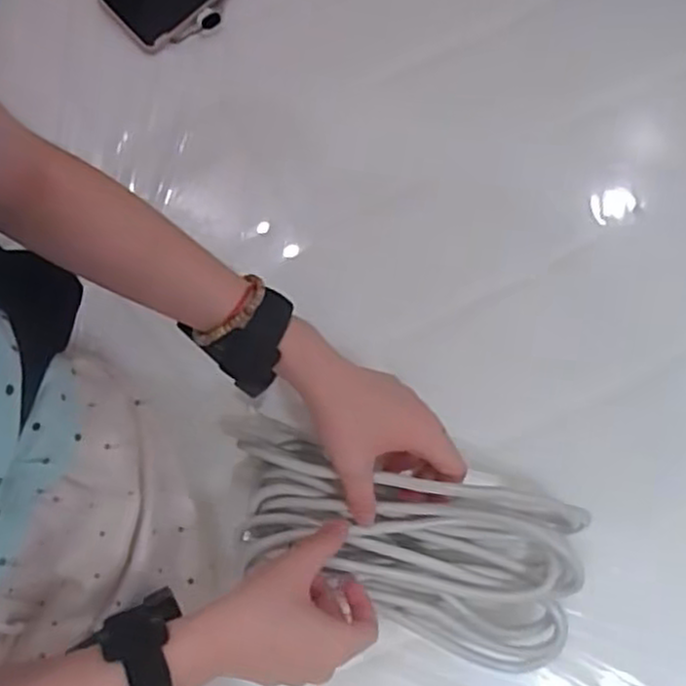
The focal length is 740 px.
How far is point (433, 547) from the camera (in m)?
0.450
